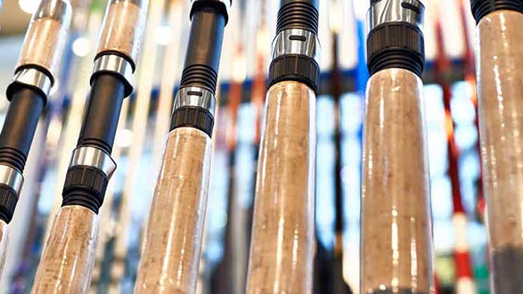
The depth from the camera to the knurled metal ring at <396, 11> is 82.9 centimetres.
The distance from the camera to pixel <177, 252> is 80.3 centimetres.
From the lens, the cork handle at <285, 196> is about 79.1 centimetres away.
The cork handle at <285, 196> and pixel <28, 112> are 20.0 centimetres apart.
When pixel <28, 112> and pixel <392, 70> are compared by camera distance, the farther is pixel <28, 112>.
